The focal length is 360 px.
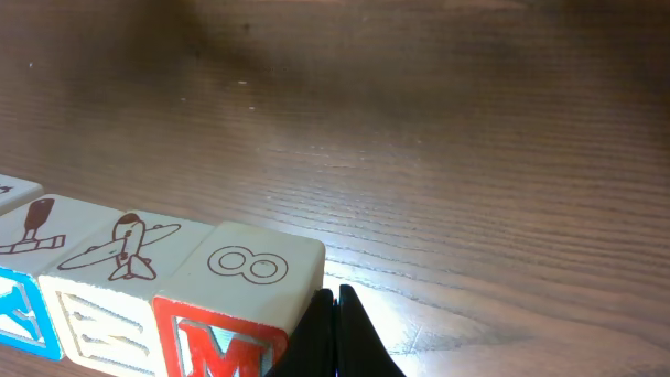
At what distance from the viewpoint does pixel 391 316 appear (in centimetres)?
21.7

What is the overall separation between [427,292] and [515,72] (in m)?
0.132

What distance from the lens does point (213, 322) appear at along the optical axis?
82mm

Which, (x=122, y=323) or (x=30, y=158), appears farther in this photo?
(x=30, y=158)

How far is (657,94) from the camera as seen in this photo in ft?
0.596

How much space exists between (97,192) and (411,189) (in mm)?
219

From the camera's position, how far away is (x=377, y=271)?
217 mm

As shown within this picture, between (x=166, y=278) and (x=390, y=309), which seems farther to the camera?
(x=390, y=309)

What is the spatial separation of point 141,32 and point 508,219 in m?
0.258

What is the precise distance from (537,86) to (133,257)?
202mm

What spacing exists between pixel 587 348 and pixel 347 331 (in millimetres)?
196

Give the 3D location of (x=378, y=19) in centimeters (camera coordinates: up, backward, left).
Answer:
(9.7, -20.4, -2.5)

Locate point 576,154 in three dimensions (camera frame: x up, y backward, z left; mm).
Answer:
(18, -191, -128)

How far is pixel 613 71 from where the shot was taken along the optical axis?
0.604 feet

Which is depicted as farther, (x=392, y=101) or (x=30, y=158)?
(x=30, y=158)

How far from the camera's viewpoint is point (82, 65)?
0.245m

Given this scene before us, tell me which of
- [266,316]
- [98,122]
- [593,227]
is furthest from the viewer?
[98,122]

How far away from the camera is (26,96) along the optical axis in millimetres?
256

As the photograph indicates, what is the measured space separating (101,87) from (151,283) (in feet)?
0.709

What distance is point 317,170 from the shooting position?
0.218 metres

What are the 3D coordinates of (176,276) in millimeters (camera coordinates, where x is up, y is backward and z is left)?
(-22, -90, 40)

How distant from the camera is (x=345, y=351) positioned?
0.063m

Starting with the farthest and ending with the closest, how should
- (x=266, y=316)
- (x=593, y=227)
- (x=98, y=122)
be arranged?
(x=98, y=122), (x=593, y=227), (x=266, y=316)
